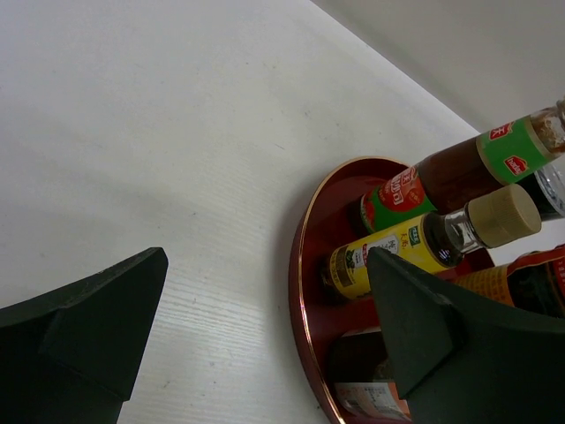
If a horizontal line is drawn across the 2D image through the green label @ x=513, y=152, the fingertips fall below it.
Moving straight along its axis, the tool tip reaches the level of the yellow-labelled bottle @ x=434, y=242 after 1.4 inches.
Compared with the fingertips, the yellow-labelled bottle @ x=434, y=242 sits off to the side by 3.9 inches right.
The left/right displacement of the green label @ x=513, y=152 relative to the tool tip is 6.3 inches right.
